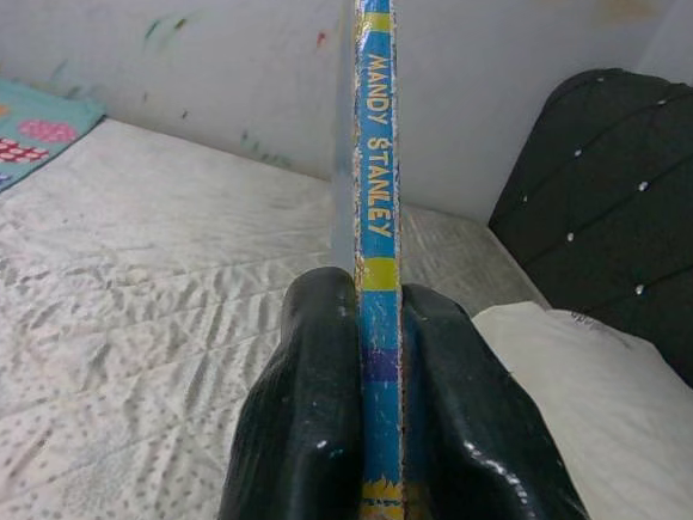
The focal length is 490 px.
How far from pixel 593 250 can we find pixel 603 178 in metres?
0.17

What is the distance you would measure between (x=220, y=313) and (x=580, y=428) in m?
0.53

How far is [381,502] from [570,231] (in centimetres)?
124.4

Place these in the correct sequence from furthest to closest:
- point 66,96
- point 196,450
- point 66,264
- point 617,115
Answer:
1. point 66,96
2. point 617,115
3. point 66,264
4. point 196,450

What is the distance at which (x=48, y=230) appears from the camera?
2.650 ft

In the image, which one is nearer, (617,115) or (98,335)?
(98,335)

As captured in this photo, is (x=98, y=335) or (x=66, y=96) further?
(x=66, y=96)

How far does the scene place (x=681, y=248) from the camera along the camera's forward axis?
2.931 feet

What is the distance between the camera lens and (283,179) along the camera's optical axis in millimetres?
1370

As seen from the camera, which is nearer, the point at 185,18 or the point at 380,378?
the point at 380,378

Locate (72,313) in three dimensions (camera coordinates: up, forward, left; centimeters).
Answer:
(-7.4, 65.7, 37.3)

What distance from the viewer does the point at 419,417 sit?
0.07m

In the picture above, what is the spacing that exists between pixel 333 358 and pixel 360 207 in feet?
0.10

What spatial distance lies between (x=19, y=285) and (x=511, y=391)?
0.78 meters

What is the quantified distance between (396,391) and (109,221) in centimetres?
93.6

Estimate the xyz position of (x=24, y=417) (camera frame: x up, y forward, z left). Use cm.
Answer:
(-16.5, 50.3, 33.7)

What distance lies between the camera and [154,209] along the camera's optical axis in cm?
98.5

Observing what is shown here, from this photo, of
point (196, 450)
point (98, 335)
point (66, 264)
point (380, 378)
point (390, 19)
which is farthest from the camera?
point (66, 264)

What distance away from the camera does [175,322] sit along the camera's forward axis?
70.7 cm

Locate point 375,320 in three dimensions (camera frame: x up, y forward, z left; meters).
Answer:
(-0.009, 0.075, -0.005)

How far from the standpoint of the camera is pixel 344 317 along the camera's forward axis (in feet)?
0.24

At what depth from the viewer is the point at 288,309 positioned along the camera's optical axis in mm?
82

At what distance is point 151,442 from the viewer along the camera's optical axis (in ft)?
1.72
